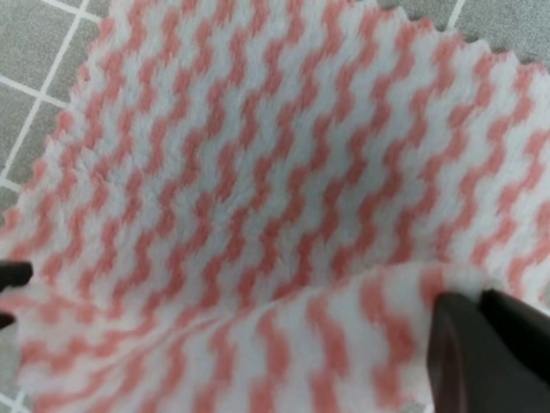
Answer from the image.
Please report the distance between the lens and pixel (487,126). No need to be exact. 20 cm
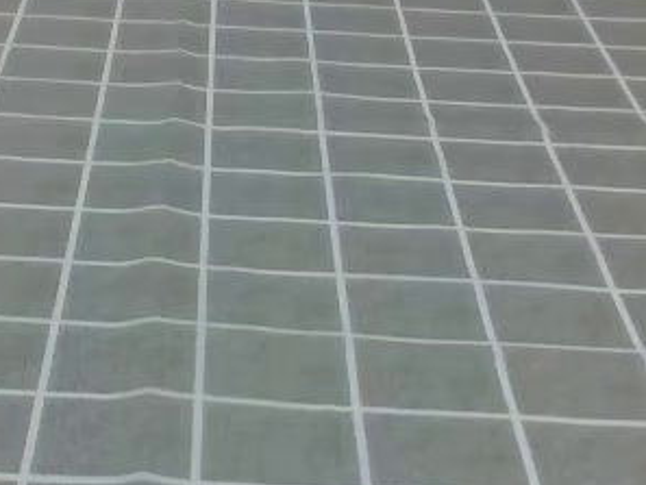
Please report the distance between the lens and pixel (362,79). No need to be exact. 63 cm
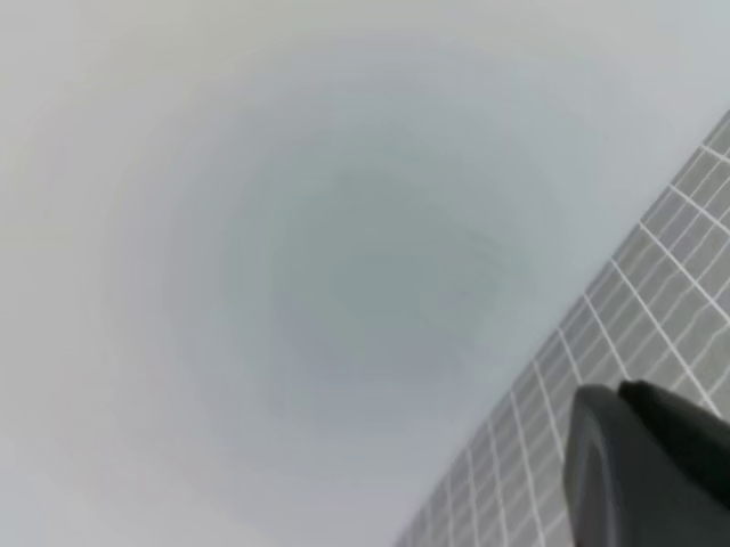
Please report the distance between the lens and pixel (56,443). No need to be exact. 87 cm
